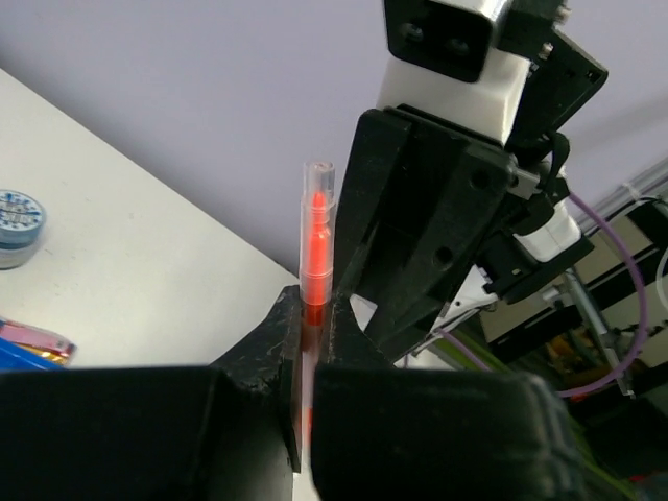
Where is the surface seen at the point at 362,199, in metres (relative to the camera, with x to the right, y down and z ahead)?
(0.012, -0.023, 0.173)

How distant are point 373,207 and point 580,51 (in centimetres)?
13.3

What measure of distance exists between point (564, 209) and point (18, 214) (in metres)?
0.58

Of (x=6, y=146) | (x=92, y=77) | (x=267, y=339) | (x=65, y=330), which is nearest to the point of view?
(x=267, y=339)

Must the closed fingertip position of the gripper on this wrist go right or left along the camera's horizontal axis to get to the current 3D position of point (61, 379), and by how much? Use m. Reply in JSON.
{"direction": "left", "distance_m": 0.016}

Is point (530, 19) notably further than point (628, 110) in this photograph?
No

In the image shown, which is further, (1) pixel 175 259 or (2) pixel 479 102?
(1) pixel 175 259

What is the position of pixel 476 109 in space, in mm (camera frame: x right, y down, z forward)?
(58, -59, 166)

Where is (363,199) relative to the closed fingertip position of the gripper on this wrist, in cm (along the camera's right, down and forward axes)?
(1.9, -4.0, 2.4)

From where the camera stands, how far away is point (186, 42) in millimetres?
669

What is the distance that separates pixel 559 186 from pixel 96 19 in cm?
74.1

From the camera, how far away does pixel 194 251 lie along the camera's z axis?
705 millimetres

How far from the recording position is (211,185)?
805 mm

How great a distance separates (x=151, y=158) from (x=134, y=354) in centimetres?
42.2

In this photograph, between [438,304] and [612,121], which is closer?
[438,304]

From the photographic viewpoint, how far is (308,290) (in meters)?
0.12

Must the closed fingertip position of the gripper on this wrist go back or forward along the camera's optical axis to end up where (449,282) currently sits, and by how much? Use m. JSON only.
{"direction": "forward", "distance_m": 0.032}

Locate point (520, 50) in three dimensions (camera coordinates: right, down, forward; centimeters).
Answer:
(6.7, -7.3, 14.6)

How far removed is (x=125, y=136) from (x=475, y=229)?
2.556 ft

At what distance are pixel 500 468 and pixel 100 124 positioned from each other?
891mm

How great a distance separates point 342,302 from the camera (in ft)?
0.42

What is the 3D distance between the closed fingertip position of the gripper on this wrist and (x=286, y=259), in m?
0.74

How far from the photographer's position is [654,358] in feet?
9.13

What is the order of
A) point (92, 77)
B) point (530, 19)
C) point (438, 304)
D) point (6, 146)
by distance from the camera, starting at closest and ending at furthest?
point (530, 19) < point (438, 304) < point (6, 146) < point (92, 77)

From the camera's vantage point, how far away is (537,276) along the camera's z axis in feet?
1.61

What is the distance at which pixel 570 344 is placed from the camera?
4.19 m

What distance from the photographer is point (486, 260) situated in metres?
0.53
